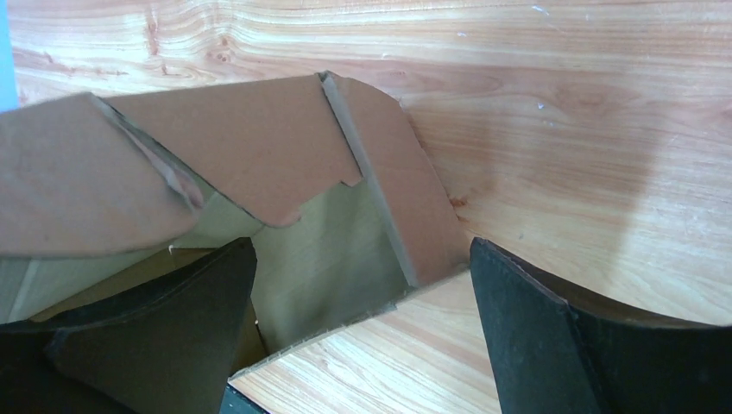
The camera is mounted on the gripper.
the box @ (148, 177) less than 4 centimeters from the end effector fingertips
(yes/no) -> no
